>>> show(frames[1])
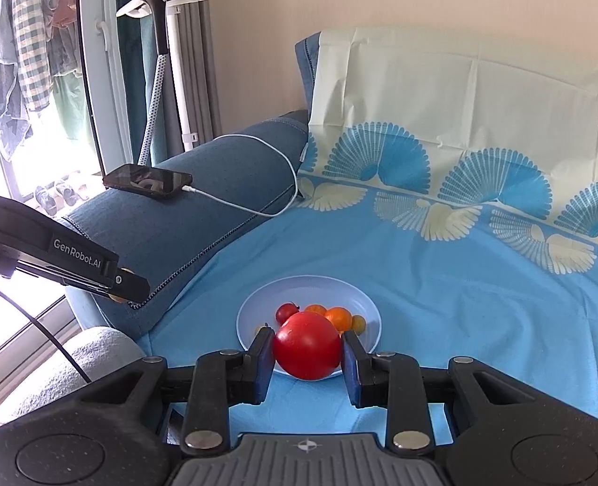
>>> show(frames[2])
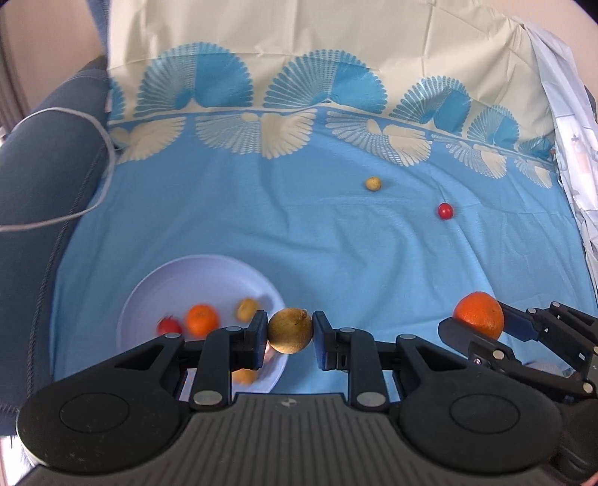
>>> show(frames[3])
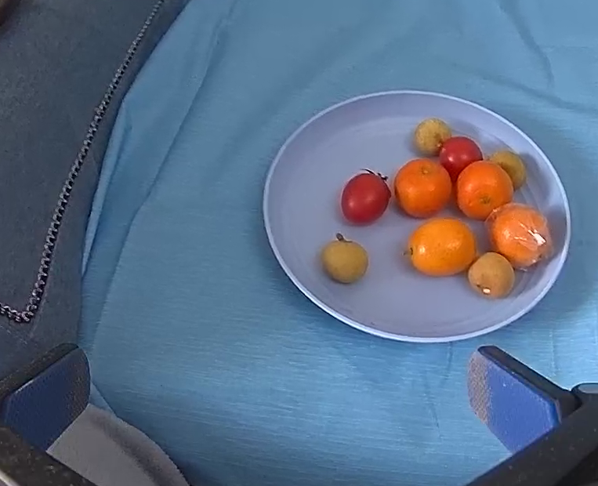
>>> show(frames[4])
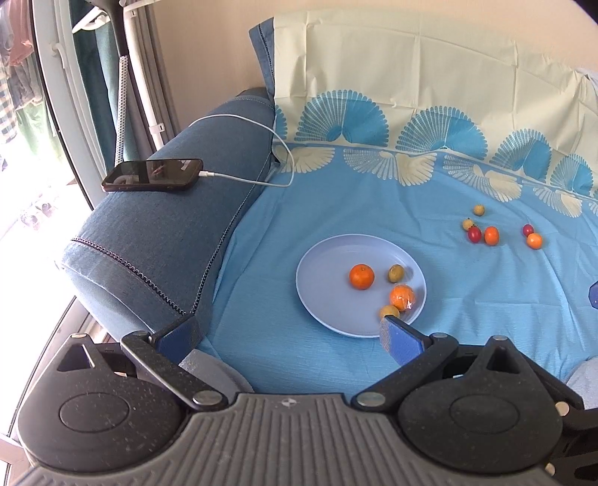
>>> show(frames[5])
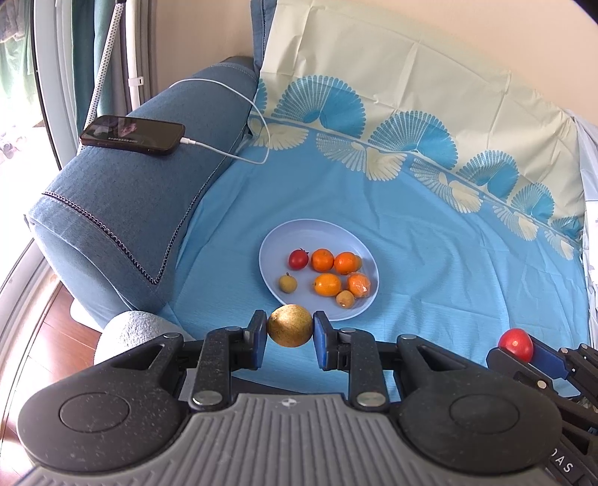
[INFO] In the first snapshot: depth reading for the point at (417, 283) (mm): 561
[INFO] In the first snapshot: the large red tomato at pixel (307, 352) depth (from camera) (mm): 121
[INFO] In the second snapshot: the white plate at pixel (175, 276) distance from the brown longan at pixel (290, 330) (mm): 241
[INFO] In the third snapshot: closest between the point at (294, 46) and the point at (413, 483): point at (413, 483)
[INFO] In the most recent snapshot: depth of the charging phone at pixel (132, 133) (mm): 329
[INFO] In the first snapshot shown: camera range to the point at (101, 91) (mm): 1030
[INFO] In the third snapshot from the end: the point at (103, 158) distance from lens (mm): 417
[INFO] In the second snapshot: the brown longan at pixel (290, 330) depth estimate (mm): 128
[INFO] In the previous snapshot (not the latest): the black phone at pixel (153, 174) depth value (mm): 369
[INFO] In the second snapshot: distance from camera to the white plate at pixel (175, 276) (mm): 322
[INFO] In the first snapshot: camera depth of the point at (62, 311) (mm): 1060
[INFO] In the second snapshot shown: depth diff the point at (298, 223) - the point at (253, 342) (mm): 306
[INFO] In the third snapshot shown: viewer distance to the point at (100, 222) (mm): 399
